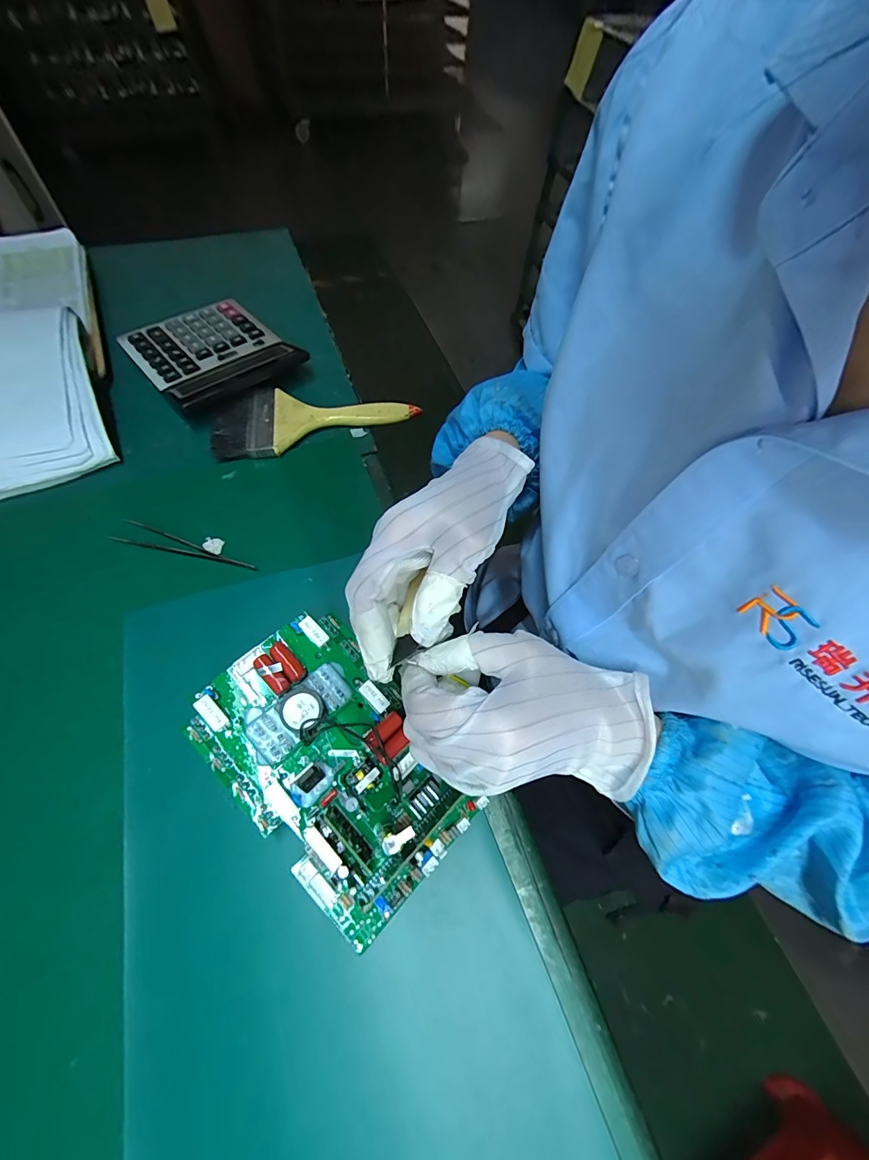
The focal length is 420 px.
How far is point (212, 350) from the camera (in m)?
0.453
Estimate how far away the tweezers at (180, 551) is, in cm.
36.2
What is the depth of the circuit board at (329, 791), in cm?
25.7
